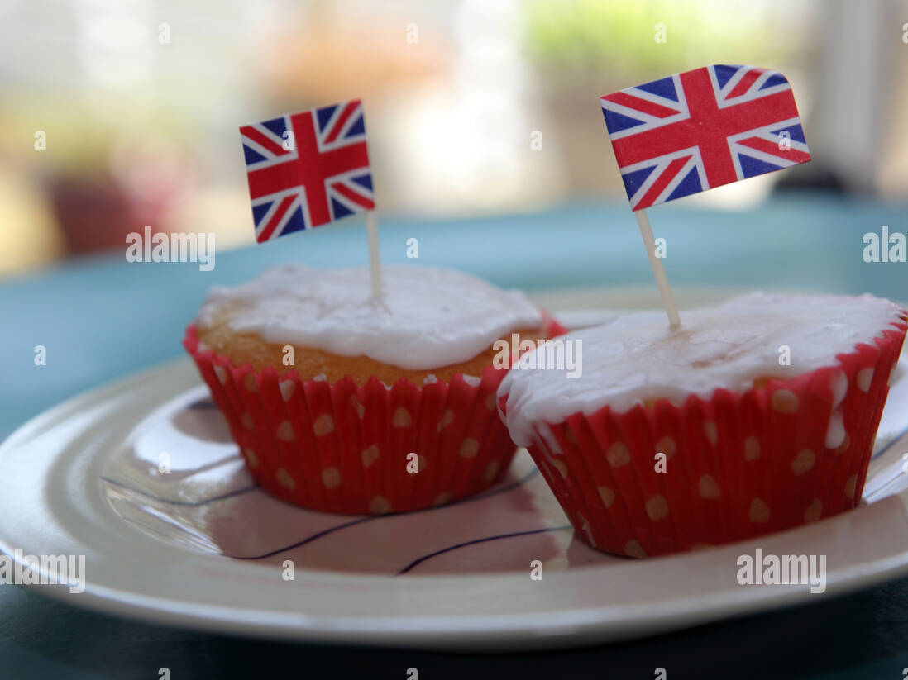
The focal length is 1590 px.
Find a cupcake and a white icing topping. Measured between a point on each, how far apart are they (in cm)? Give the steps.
Cupcake: pixel (710, 419), depth ~ 25.5 cm
White icing topping: pixel (698, 357), depth ~ 26.3 cm
Difference in the image plane ~ 1.0 cm
Depth difference = 26.3 - 25.5 = 0.8 cm
Total distance = sqrt(difference in the image plane**2 + depth difference**2) = sqrt(1.0**2 + 0.8**2) = 1.3 cm
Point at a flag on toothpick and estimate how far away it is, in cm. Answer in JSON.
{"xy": [700, 139], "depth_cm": 27.4}
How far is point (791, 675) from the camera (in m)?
0.228
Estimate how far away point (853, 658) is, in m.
0.230
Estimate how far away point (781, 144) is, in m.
0.272
